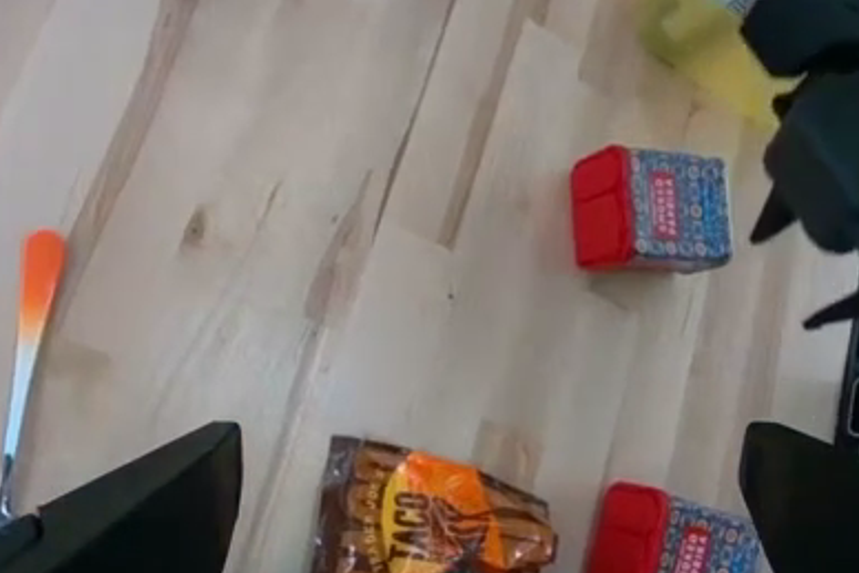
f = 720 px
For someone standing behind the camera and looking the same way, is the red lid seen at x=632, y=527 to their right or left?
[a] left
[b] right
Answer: [b]
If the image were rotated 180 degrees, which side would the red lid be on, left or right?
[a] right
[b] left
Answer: [b]
